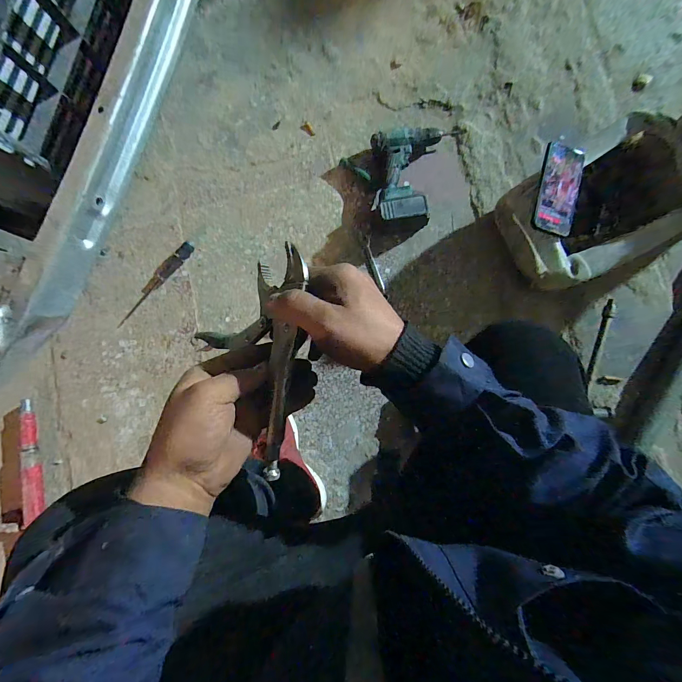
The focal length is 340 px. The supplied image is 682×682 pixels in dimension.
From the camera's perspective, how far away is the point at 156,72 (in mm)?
429

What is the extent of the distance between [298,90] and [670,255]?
959 millimetres

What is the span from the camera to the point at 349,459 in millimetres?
761

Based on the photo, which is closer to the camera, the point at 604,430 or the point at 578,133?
the point at 604,430

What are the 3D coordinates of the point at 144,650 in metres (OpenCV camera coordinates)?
(-0.128, 0.202, 0.219)

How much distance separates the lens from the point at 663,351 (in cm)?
70.9

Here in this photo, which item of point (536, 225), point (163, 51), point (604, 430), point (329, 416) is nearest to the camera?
point (604, 430)

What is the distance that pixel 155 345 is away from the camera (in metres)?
0.816

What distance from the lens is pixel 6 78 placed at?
399 mm

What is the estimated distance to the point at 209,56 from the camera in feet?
2.813

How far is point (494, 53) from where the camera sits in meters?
0.804

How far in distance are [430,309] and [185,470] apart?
638 millimetres

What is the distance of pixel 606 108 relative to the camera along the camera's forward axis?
2.614ft

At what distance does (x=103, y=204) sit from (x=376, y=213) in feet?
1.806

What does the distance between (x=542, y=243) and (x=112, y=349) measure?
38.62 inches

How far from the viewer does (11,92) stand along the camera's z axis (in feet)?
1.338

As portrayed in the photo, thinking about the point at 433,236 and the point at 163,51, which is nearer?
the point at 163,51

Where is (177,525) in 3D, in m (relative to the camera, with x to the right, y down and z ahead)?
(-0.124, 0.140, 0.255)

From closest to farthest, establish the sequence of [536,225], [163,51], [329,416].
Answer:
[163,51], [536,225], [329,416]

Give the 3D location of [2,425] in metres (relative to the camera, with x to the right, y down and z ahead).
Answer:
(-0.851, 0.212, 0.846)

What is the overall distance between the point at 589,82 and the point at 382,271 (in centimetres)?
67.3

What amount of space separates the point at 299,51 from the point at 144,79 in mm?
617
